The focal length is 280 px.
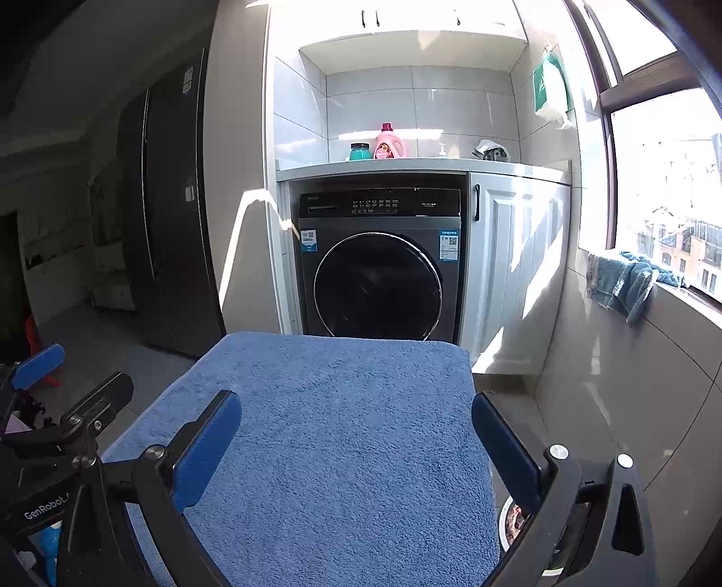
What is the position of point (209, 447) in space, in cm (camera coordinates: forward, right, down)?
(7.9, -5.1, 4.6)

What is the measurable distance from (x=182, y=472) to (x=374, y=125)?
1.692 m

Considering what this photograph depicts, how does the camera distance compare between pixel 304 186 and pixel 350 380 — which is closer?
pixel 350 380

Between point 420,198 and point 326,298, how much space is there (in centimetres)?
50.8

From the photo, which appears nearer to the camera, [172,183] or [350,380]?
[350,380]

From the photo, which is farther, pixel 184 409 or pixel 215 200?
pixel 215 200

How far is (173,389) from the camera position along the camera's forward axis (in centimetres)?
46.9

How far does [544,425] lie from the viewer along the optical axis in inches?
34.49

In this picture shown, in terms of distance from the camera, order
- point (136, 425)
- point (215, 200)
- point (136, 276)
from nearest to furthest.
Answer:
point (136, 425) → point (215, 200) → point (136, 276)

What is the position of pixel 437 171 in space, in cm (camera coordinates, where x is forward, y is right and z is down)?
(82.8, 27.5, -48.6)

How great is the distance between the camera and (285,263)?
3.566ft

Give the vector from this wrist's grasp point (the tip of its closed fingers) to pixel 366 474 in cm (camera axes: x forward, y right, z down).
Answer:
(18.6, 1.1, 16.8)

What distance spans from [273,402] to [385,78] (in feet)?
5.625

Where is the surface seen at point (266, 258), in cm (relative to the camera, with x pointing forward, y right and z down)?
(100.4, -34.3, -21.2)

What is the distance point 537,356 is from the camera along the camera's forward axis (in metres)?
0.978

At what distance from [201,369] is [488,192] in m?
0.992

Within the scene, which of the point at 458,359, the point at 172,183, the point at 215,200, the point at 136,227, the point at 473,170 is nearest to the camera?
the point at 458,359

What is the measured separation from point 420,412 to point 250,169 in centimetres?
96.9

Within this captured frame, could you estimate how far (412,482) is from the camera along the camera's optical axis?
0.296 m

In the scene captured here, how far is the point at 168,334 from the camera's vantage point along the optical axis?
1450 mm

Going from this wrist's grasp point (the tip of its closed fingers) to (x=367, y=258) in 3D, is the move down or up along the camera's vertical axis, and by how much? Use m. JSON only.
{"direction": "up", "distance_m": 0.230}

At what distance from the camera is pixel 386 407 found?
1.430 ft

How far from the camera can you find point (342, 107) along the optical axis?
1.310m

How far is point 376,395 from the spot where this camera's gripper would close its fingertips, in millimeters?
353

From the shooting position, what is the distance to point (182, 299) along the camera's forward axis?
1.289 meters

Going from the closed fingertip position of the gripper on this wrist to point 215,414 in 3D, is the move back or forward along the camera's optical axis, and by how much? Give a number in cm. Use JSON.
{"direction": "back", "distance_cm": 4.1}

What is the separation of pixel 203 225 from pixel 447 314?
1103 millimetres
